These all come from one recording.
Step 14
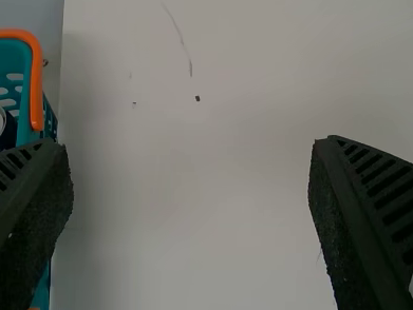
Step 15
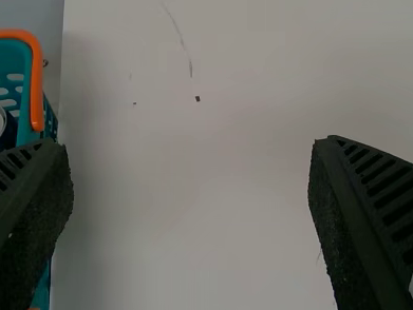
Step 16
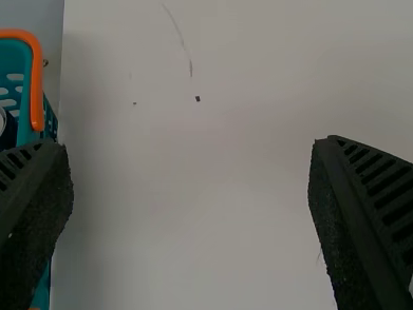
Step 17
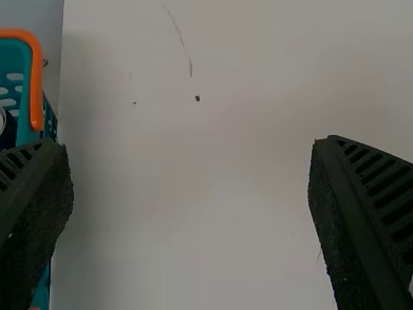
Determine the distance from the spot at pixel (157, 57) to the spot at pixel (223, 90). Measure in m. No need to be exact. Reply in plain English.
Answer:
The direct distance between the spot at pixel (157, 57) and the spot at pixel (223, 90) works out to 0.08 meters.
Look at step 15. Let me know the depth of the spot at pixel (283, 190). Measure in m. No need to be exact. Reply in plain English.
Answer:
The spot at pixel (283, 190) has a depth from the camera of 0.33 meters.
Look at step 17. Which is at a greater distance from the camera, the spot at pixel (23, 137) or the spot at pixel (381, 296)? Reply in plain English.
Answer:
Of the spot at pixel (23, 137) and the spot at pixel (381, 296), the more distant from the viewpoint is the spot at pixel (23, 137).
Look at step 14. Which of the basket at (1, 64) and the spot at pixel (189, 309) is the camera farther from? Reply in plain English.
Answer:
Ranking the basket at (1, 64) and the spot at pixel (189, 309) by depth, the farther comes out as the basket at (1, 64).
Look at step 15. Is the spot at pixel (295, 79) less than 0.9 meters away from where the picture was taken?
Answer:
yes
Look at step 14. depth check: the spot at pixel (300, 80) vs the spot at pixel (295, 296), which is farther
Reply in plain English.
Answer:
Of the spot at pixel (300, 80) and the spot at pixel (295, 296), the more remote from the camera is the spot at pixel (300, 80).
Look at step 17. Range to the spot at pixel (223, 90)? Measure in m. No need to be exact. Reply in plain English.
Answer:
The camera depth at the spot at pixel (223, 90) is 0.38 meters.
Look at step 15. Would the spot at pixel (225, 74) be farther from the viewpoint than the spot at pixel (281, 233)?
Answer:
yes
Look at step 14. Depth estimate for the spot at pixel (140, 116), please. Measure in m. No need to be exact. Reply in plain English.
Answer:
The distance from the camera to the spot at pixel (140, 116) is 0.37 meters.
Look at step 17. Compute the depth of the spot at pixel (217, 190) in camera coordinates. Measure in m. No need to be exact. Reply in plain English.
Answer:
From where the picture was taken, the spot at pixel (217, 190) is about 0.34 meters away.
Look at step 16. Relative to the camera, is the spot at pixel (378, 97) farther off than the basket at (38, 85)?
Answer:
yes
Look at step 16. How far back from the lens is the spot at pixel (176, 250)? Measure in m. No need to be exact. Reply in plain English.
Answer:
Looking through the camera, the spot at pixel (176, 250) is about 0.32 meters away.
